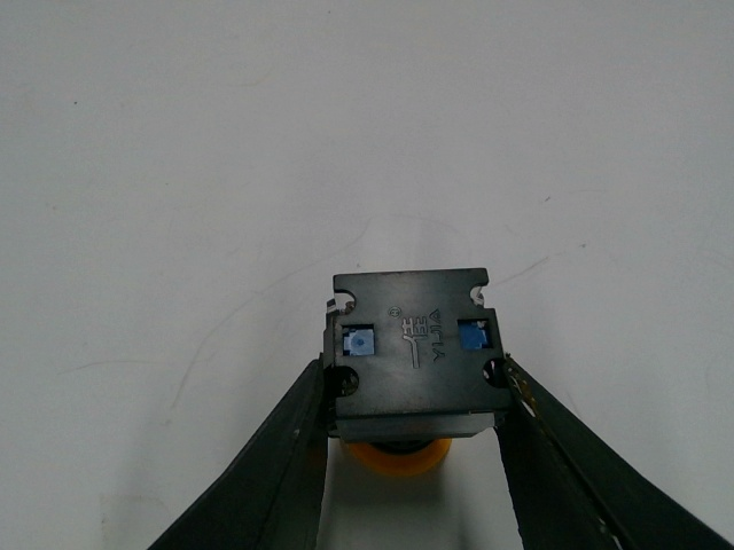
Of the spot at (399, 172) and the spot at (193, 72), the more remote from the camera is the spot at (193, 72).
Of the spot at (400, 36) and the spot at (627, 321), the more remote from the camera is the spot at (400, 36).
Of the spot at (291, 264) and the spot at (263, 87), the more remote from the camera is the spot at (263, 87).
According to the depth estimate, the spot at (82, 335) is 17.6 cm from the camera.
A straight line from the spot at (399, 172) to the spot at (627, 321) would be 11.7 cm long.
